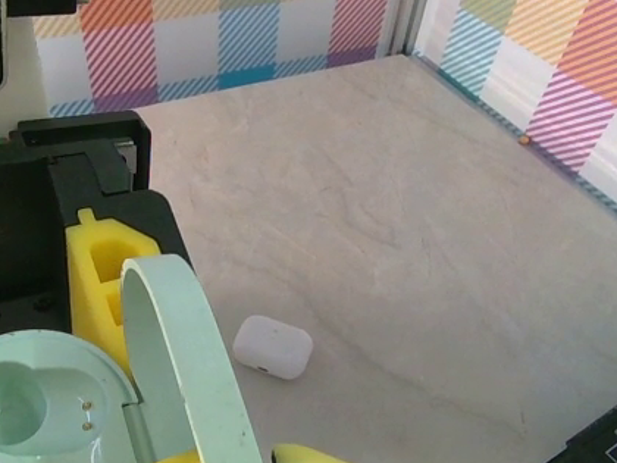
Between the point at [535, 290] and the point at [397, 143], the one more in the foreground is the point at [535, 290].
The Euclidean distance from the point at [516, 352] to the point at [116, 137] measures 427mm.
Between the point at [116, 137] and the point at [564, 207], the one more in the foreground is the point at [116, 137].
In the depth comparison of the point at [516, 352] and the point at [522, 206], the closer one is the point at [516, 352].
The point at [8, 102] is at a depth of 137mm.
